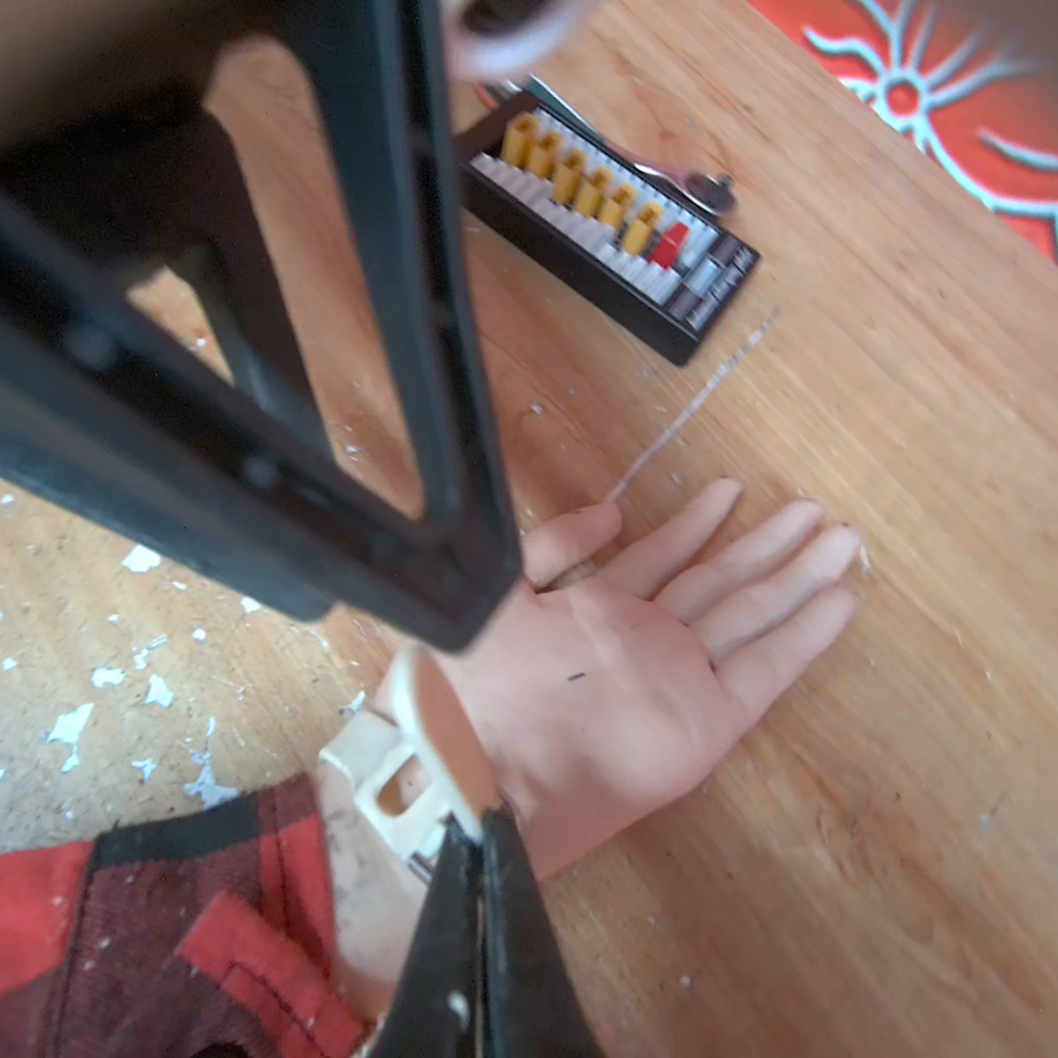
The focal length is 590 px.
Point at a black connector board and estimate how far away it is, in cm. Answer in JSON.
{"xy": [638, 251], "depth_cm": 26.6}
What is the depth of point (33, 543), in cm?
19.0
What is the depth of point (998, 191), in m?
0.385
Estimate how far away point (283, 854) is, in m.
0.144
